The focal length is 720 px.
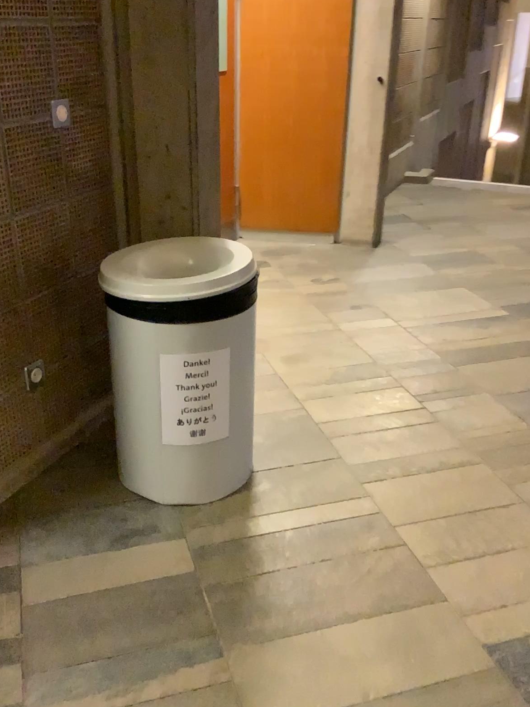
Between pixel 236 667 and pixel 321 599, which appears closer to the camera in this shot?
pixel 236 667

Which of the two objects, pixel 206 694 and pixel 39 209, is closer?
pixel 206 694

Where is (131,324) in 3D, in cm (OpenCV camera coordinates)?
(-37, -8, 198)

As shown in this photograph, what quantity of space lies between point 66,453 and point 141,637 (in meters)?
0.87

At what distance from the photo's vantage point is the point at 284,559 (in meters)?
2.00

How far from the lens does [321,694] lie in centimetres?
160

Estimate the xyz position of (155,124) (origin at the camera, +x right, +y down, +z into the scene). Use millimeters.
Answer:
(-346, -720, 2269)

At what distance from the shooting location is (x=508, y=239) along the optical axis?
4.99m

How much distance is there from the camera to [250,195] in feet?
15.7

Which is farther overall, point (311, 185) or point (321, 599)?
point (311, 185)

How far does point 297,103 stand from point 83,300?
261 centimetres

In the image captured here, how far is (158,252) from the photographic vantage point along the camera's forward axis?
223cm

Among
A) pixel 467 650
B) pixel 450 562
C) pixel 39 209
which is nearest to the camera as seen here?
pixel 467 650

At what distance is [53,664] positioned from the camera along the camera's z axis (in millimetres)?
1652

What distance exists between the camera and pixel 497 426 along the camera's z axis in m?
2.66

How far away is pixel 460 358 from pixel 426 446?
78 cm

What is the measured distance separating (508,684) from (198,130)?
5.89 ft

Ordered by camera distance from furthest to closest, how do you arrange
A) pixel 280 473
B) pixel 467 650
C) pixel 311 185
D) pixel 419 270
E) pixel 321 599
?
pixel 311 185, pixel 419 270, pixel 280 473, pixel 321 599, pixel 467 650

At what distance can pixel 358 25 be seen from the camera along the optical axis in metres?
4.23

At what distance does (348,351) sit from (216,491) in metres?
1.25

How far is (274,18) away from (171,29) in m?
2.42

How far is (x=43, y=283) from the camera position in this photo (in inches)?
87.6

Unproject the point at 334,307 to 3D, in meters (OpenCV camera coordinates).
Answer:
(0.36, -0.24, 3.75)
